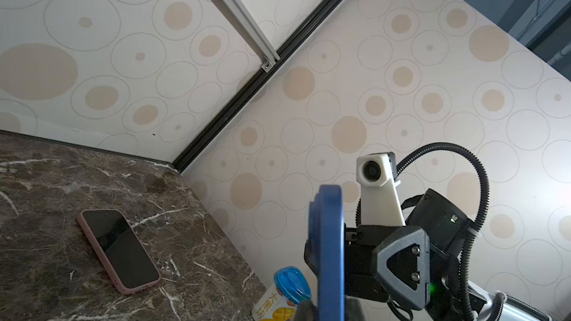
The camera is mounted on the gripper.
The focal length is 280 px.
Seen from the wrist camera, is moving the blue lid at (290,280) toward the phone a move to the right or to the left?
left

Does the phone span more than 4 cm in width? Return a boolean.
true

